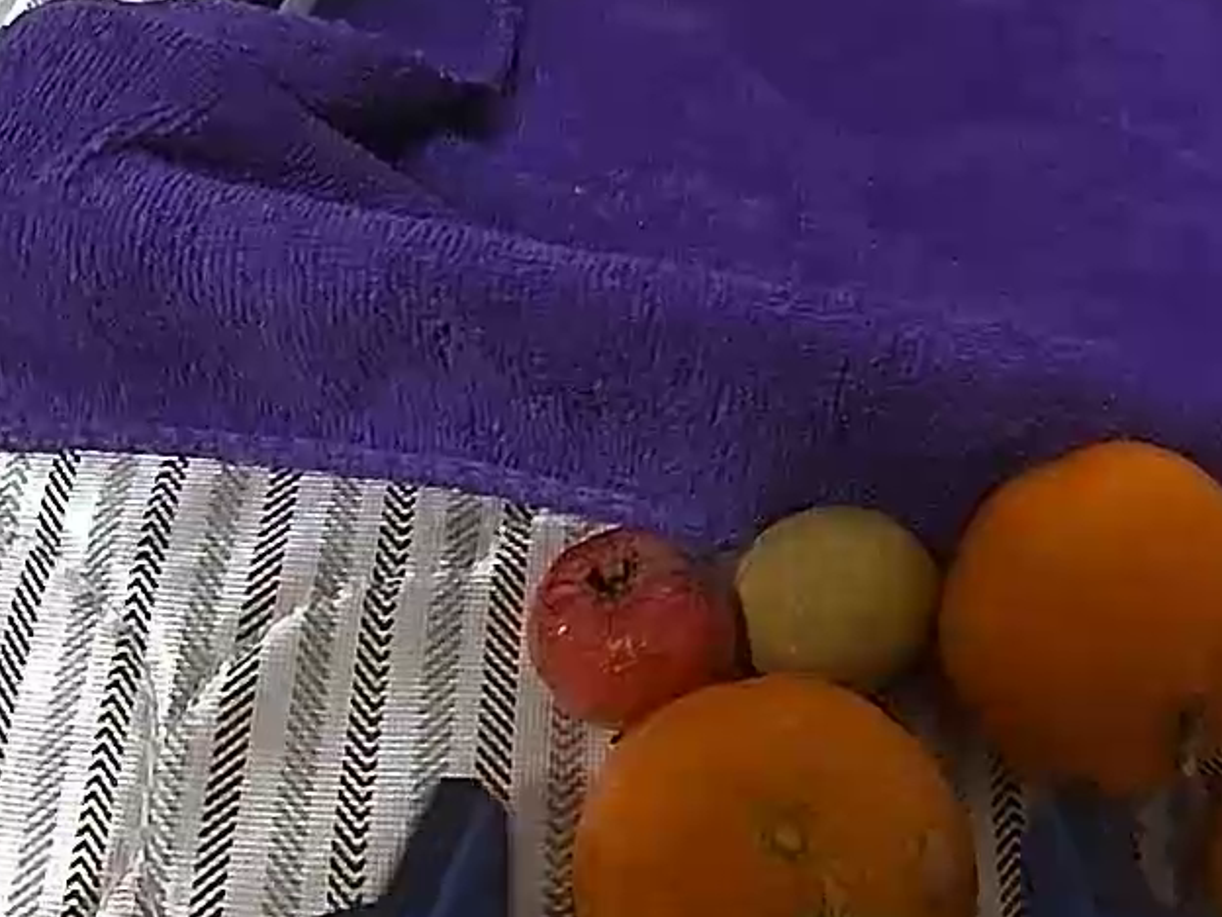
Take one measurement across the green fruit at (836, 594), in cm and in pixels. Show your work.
Physical size ≈ 2.3 cm
Edges: (737, 577), (934, 611)
Size in the image = √((934 − 737)² + (611 − 577)²) = 200 px
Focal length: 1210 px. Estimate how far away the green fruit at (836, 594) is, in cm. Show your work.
Depth = focal length × physical size / size in the image = 1210 × 2.3 / 200 = 13.9 cm
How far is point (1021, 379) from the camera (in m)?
0.133
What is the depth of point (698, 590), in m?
0.132
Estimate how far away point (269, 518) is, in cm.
14.3
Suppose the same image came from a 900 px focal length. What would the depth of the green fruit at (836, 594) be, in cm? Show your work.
Depth = focal length × physical size / size in the image = 900 × 2.3 / 200 = 10.3 cm
